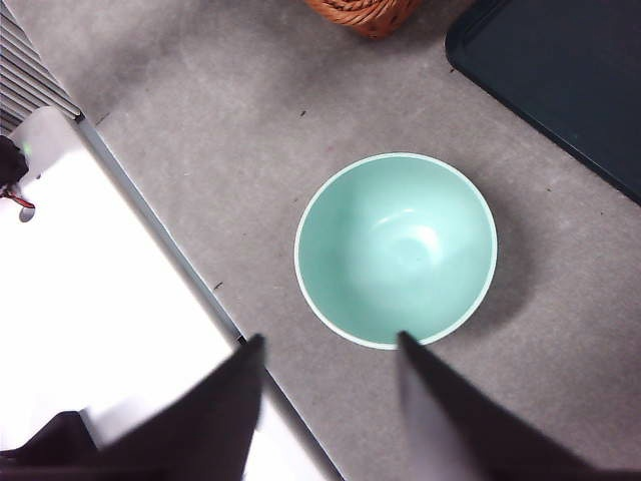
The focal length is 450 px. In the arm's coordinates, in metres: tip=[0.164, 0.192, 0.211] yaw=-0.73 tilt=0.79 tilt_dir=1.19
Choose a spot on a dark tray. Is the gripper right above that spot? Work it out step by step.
Dark tray: pixel (559, 60)
Spot straight below the gripper: (423, 384)
Offset right in the picture ≈ 0.111 m
Offset up in the picture ≈ 0.218 m
Picture right, in the arm's axes = (cos(yaw), sin(yaw)) = (cos(-0.73), sin(-0.73)) = (0.745, -0.667)
Picture up, in the arm's axes = (-sin(yaw), cos(yaw)) = (0.667, 0.745)
Move = offset right · picture right + offset up · picture up = 0.111 · (0.745, -0.667) + 0.218 · (0.667, 0.745) = (0.228, 0.088) m
Target = tip + move = (0.164, 0.192) + (0.228, 0.088) = (0.392, 0.280) m
Length of the move = √(0.228² + 0.088²) = 0.244 m
Lined up (within 0.02 m)? 0.244 ≥ 0.02, so no
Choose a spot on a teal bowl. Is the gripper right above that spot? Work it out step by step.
Teal bowl: pixel (395, 251)
Spot straight below the gripper: (423, 384)
Offset right in the picture ≈ -0.013 m
Offset up in the picture ≈ 0.091 m
Picture right, in the arm's axes = (cos(yaw), sin(yaw)) = (cos(-0.73), sin(-0.73)) = (0.745, -0.667)
Picture up, in the arm's axes = (-sin(yaw), cos(yaw)) = (0.667, 0.745)
Move = offset right · picture right + offset up · picture up = -0.013 · (0.745, -0.667) + 0.091 · (0.667, 0.745) = (0.051, 0.076) m
Target = tip + move = (0.164, 0.192) + (0.051, 0.076) = (0.215, 0.268) m
Length of the move = √(0.051² + 0.076²) = 0.092 m
Lined up (within 0.02 m)? 0.092 ≥ 0.02, so no
